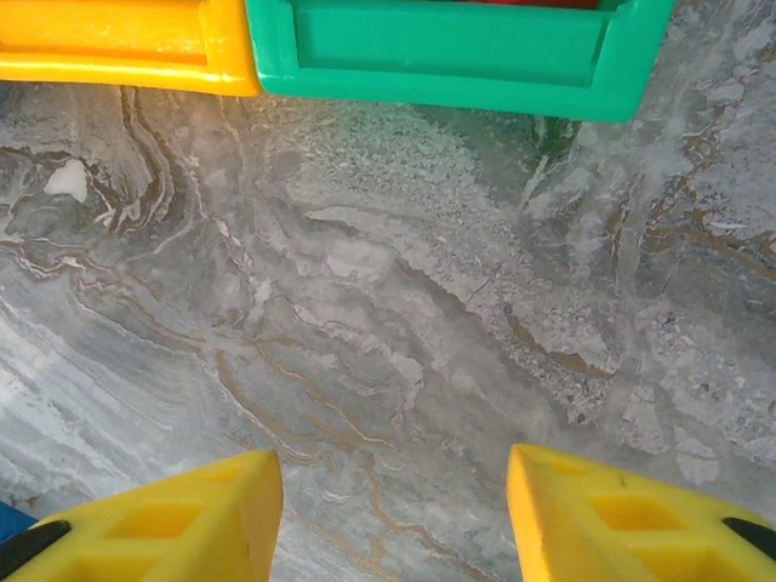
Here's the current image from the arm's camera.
Prompt: what correction lines the end effector up with the yellow bin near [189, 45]? horizontal and vertical
Tell me briefly.
Response: Approximately 2.7 inches left and 3.1 inches up.

Prompt: The yellow bin — depth? Answer in a sentence.
Response: The camera is 6.2 inches from the yellow bin.

